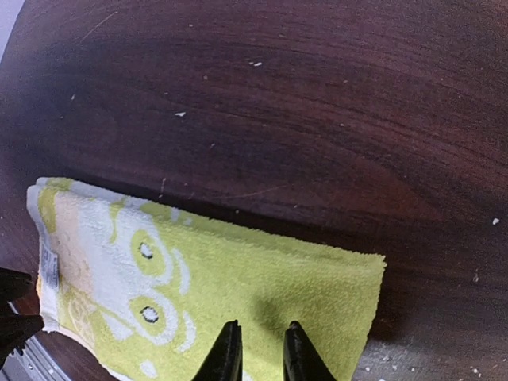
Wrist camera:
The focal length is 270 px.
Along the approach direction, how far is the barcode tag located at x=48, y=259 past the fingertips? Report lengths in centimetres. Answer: 6
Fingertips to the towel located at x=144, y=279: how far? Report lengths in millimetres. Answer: 68
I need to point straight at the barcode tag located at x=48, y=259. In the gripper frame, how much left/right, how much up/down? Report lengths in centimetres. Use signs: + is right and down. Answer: (-16, 3)
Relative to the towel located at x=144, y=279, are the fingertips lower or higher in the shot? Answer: lower
